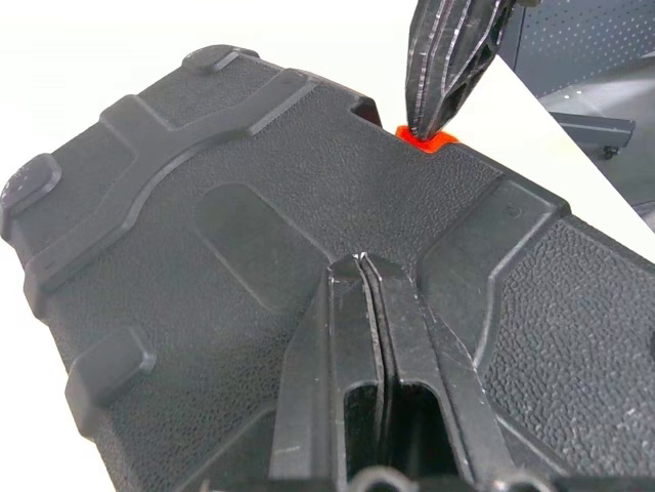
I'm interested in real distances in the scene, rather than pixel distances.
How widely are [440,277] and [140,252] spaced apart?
93mm

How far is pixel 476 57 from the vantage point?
0.139 m

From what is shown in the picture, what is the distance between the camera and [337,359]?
61mm

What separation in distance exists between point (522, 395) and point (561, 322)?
0.020 meters

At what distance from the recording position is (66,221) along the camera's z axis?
5.84 inches

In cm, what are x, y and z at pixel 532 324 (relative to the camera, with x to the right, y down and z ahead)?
(4.7, 1.8, 9.3)

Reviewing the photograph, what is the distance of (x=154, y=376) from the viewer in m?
0.106

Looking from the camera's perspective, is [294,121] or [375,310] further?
[294,121]

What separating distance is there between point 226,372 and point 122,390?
1.18 inches

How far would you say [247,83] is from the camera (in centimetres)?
17.2

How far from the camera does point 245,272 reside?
0.115 meters

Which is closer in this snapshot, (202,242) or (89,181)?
(202,242)

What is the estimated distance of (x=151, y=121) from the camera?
171mm

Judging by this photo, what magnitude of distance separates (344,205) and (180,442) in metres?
0.076

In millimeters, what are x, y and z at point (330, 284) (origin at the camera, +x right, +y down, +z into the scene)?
(0, 8, 85)

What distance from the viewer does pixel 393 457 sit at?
64 millimetres

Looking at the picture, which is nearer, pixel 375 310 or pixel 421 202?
pixel 375 310
